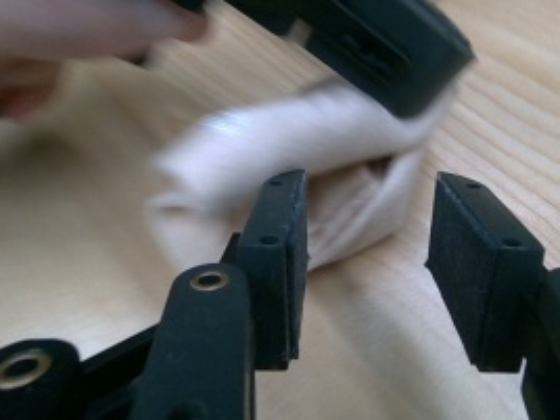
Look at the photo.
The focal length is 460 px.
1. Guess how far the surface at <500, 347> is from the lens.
0.071m
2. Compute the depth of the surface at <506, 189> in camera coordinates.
0.140m
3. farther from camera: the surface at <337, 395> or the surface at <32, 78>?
The surface at <32, 78>
